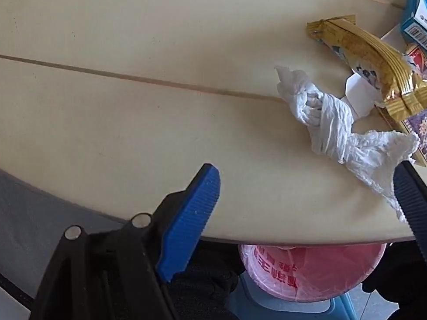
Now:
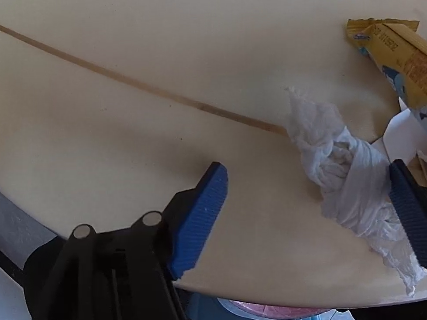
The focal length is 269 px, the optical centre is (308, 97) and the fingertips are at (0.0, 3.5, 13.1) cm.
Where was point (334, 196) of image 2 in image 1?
[316, 130]
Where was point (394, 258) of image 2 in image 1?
[378, 186]
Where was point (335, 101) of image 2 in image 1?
[307, 71]
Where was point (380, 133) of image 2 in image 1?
[344, 91]
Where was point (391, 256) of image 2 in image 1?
[375, 183]
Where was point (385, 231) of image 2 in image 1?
[358, 155]
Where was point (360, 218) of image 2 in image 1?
[336, 143]
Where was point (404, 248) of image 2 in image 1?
[383, 176]
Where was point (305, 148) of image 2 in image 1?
[290, 98]
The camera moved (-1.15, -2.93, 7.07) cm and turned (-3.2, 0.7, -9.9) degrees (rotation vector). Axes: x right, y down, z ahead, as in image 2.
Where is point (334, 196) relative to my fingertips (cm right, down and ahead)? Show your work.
In image 1: (316, 130)
Lens distortion: small
With the camera's turn undone = (316, 130) rotated by (3.2, -0.7, 9.9) degrees = (308, 116)
Parallax in y = 116 − 196 = -80 px
Pixels from centre = 116 − 97 = 19 px
Depth = (focal length × move down − pixels from centre × move ahead) / parallax = (269 × (-2.93) − 19 × 7.07) / (-80) = (-788.17 − 134.33) / (-80) = -922.5 / (-80) = 11.5 cm
Right of the camera ≈ 1.2 cm
Down from the camera ≈ 4.5 cm
Offset = (right, down, depth) − fingertips = (1.2, 4.5, 11.5) − (0.0, 3.5, 13.1) = (1.2, 1.0, -1.6) cm
Would closing now pinch that exact spot? yes
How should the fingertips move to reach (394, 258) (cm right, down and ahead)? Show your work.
In image 1: (378, 186)
Lens distortion: too large to triangulate
Depth ≈ 12.7 cm
Right of the camera ≈ 4.9 cm
Down from the camera ≈ 9.2 cm
Offset = (right, down, depth) − fingertips = (4.9, 9.2, 12.7) − (0.0, 3.5, 13.1) = (4.9, 5.7, -0.4) cm
Would closing now pinch that exact spot? no
